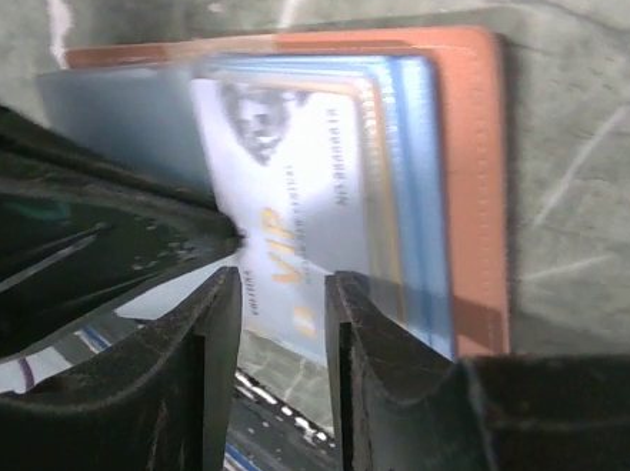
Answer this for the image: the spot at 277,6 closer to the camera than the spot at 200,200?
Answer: yes
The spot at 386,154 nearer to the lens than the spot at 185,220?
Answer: yes
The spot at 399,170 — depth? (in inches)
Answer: 5.0 inches
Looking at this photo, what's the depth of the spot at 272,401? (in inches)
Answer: 9.1 inches
